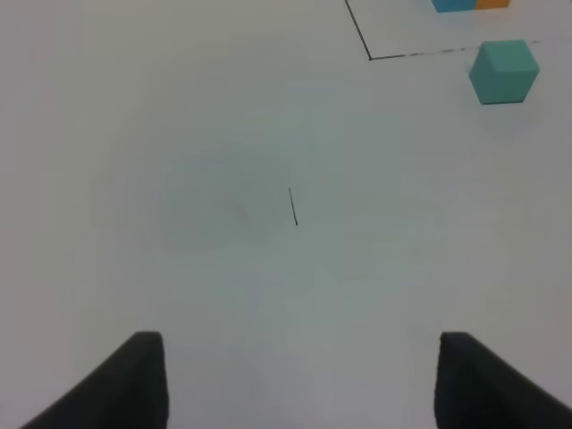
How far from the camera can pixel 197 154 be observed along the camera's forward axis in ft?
1.409

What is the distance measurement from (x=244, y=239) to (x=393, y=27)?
0.270 metres

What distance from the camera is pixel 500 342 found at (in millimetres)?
351

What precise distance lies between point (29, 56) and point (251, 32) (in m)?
0.198

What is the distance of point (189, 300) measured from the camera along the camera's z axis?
1.187 ft

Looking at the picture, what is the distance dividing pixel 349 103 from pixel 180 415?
281mm

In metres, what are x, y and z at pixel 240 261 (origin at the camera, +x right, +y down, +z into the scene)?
(-0.031, 0.035, 0.379)

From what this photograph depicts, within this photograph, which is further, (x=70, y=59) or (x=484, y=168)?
(x=70, y=59)

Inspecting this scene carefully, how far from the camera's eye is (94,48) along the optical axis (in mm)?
492

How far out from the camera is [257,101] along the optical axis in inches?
18.20

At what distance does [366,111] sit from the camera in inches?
18.08

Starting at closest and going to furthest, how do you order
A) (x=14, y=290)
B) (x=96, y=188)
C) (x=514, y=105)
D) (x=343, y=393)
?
(x=343, y=393) < (x=14, y=290) < (x=96, y=188) < (x=514, y=105)

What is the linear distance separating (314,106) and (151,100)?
137 mm

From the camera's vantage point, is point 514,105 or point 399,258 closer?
point 399,258

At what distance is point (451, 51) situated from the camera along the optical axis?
1.648 ft

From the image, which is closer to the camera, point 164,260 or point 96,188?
point 164,260

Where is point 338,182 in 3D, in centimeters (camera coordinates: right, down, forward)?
(4.1, -2.2, 41.8)

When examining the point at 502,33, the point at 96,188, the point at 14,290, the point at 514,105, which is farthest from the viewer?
the point at 502,33

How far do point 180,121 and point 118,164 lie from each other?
0.205 ft

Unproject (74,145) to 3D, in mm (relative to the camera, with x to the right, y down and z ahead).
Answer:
(-165, -52, 431)

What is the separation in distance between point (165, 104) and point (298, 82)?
0.116m

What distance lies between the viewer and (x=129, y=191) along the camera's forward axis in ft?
1.339

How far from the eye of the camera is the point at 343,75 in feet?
1.583
